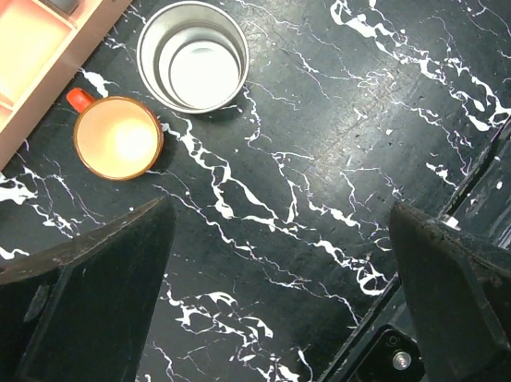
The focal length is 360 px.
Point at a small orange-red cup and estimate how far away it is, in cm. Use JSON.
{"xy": [117, 133], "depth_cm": 28.3}
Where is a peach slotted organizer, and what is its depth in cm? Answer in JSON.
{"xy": [43, 44], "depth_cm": 29.2}
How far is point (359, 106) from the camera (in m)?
0.354
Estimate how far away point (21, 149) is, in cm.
32.0
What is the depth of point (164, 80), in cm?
30.8
